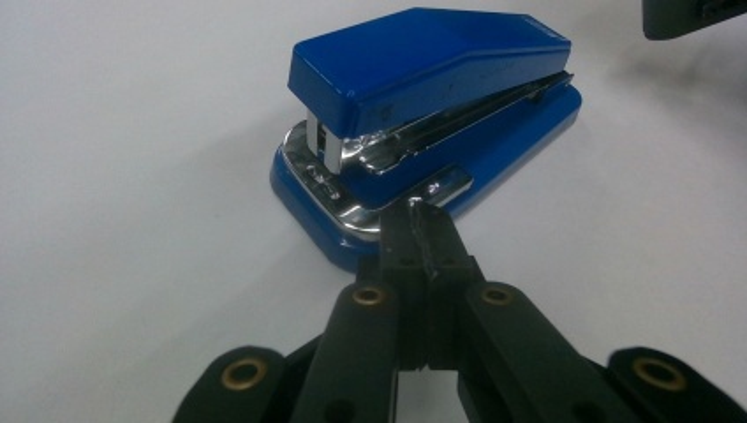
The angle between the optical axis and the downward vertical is 35 degrees.
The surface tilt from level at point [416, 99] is 86 degrees.
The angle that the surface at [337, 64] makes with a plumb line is 86 degrees.
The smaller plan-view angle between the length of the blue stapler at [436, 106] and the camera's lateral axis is 31 degrees.
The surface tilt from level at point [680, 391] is 36 degrees.
